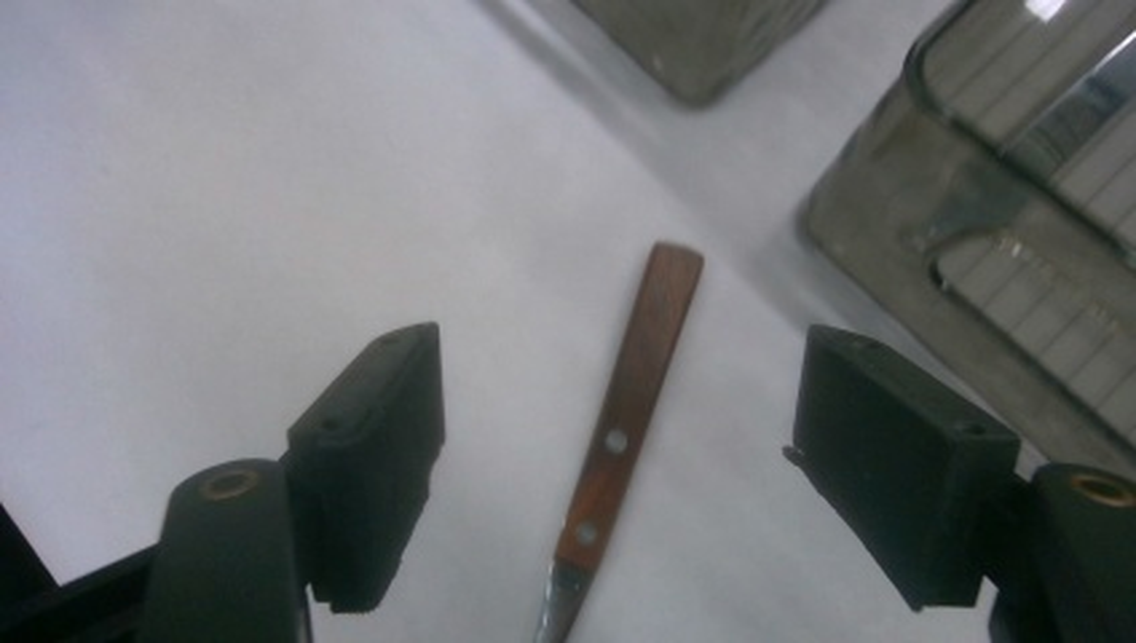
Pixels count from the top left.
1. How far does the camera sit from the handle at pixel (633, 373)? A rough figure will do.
~17 cm
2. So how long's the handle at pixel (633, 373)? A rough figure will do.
~10 cm
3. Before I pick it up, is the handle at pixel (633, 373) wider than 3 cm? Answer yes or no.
No
